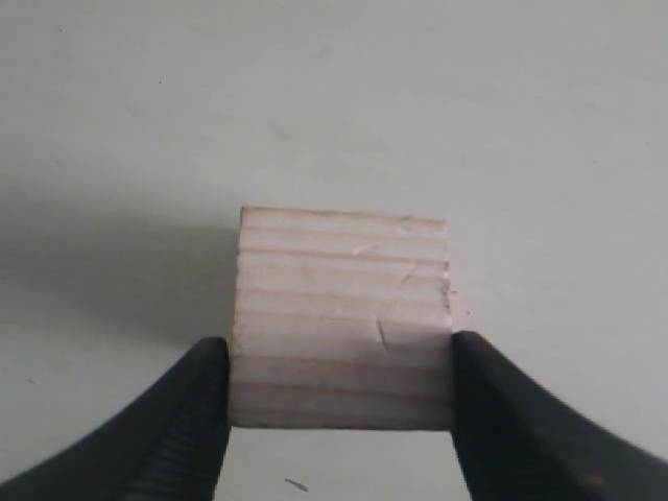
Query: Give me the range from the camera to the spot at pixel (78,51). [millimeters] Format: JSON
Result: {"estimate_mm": 331}
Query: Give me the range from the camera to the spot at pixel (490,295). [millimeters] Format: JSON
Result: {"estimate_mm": 312}
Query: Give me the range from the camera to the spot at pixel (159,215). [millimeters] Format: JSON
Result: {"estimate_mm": 315}
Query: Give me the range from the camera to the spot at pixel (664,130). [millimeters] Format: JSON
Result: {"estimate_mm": 330}
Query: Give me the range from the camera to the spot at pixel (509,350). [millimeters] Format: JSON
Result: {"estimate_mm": 306}
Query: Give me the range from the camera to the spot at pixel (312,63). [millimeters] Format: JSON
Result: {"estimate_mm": 334}
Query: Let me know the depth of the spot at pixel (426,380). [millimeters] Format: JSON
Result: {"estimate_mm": 107}
